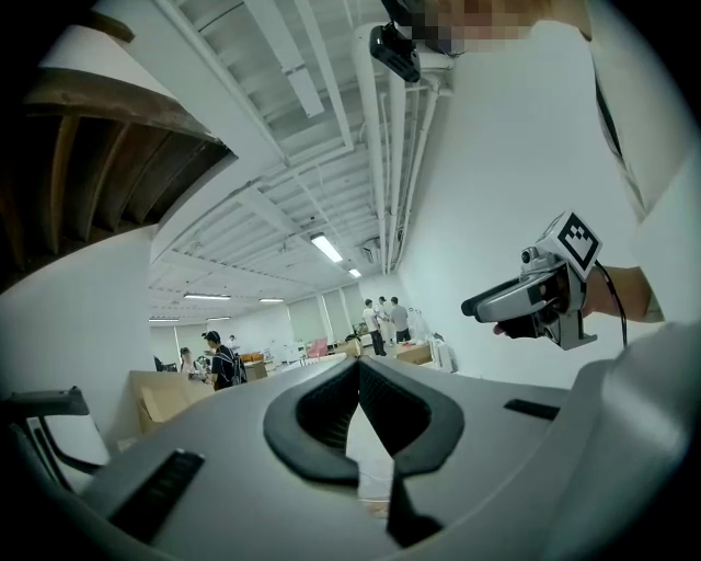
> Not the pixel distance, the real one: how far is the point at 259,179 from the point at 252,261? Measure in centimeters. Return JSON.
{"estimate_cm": 212.1}
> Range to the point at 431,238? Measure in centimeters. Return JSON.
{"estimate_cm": 189.9}
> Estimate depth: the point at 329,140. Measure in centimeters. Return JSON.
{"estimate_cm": 108.3}
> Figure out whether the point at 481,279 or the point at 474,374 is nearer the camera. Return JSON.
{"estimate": "point at 481,279"}
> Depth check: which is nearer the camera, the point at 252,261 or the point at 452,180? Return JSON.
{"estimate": "point at 452,180"}
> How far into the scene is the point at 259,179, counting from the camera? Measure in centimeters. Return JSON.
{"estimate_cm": 103.4}
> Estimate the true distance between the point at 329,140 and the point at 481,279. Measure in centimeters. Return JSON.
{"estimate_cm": 161.9}
